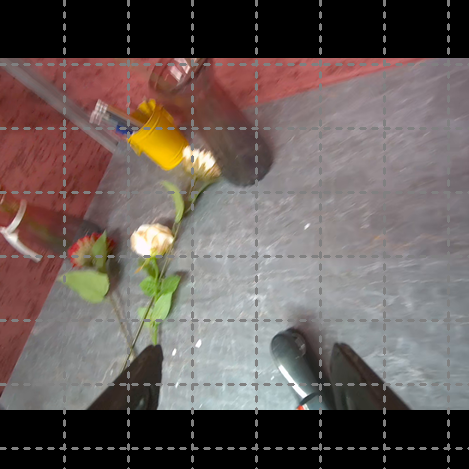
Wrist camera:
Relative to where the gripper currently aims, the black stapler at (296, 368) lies 5 centimetres right and 15 centimetres down.
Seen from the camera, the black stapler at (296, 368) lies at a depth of 25 centimetres.
